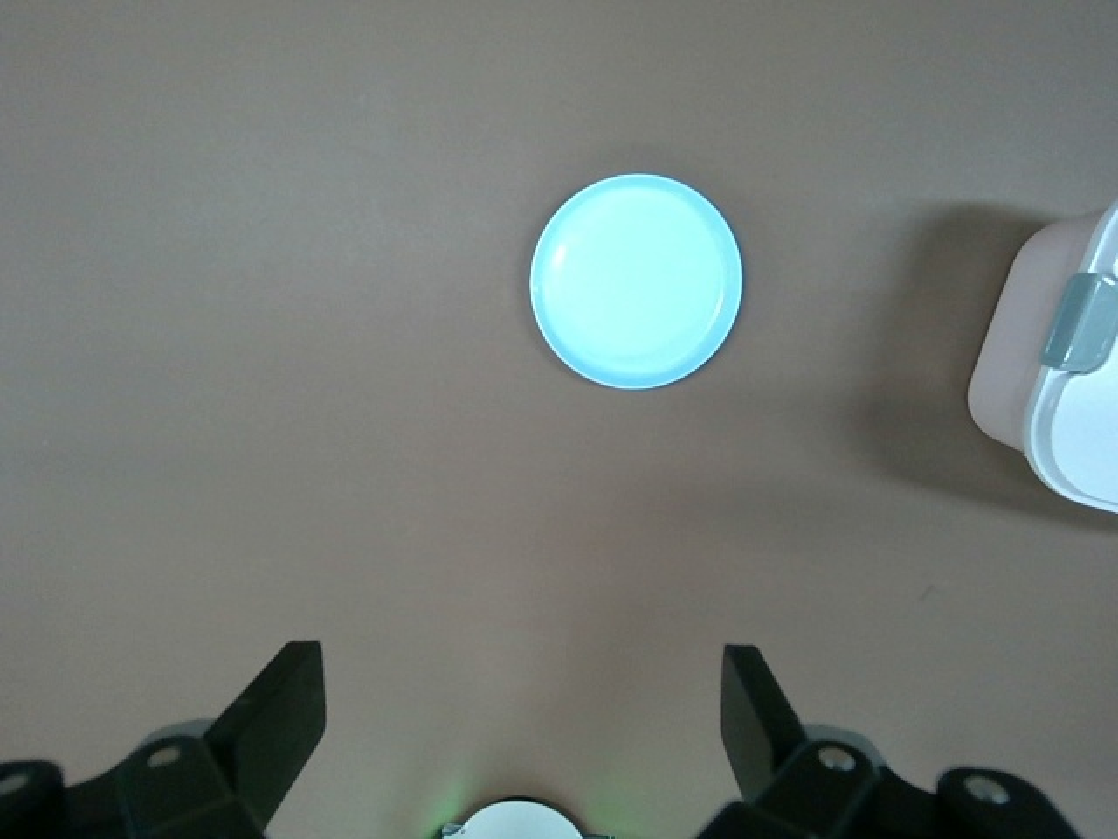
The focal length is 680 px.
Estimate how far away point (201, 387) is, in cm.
65.2
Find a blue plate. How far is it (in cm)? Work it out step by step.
Position in the image: (638, 257)
Edge pixels: (635, 175), (635, 388)
Span in the image = 388 - 175 = 213 px
Real span: about 18.6 cm
Depth = focal length * real span / span in the image = 680 * 18.6 / 213 = 59.4 cm
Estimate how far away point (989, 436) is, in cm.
59.2
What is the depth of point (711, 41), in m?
0.571
